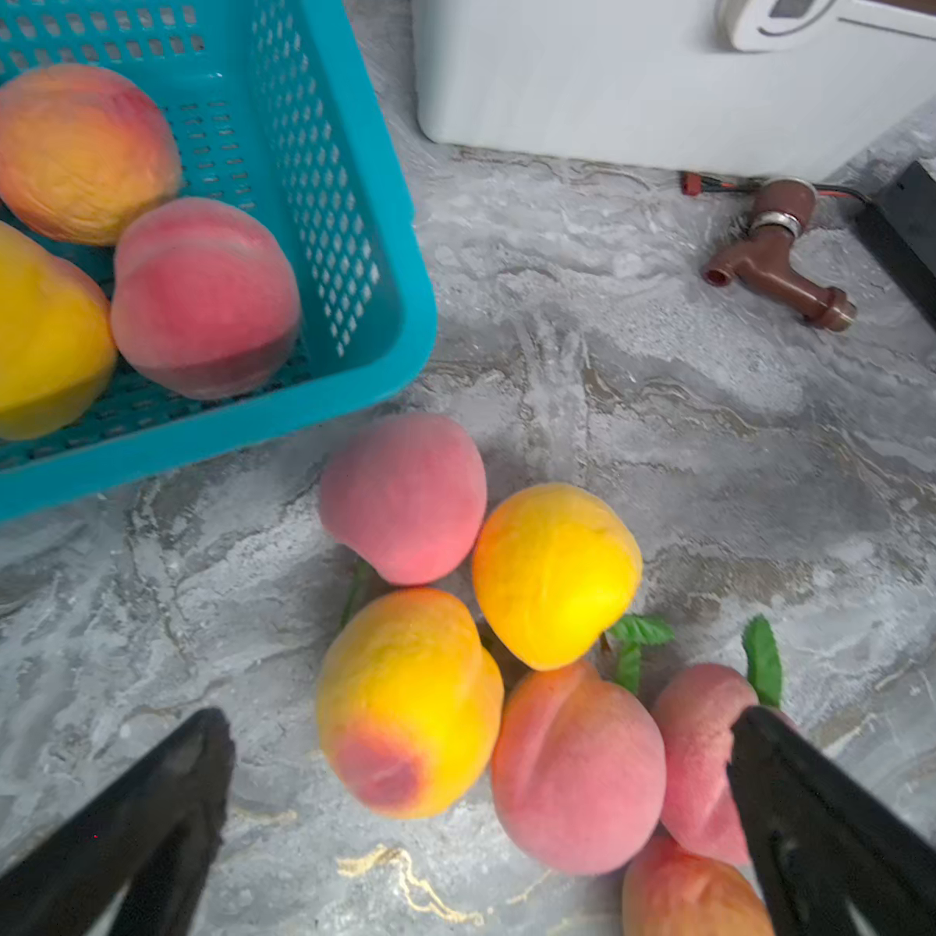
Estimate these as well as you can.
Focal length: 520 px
(1) Reading the scene left to right like a line of text, which comes first, the pink peach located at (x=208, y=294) or the brown tap? Format: JSON
Solution: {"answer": "the pink peach"}
(2) If the arm must approach the pink peach from the side without crossing over the brown tap in the image, should it come from the right or left? Format: JSON
Solution: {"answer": "left"}
(3) First claim: the pink peach is closer to the camera than the brown tap. Second claim: the brown tap is closer to the camera than the pink peach. Which should be accepted, the second claim or the first claim? Format: JSON
Solution: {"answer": "the first claim"}
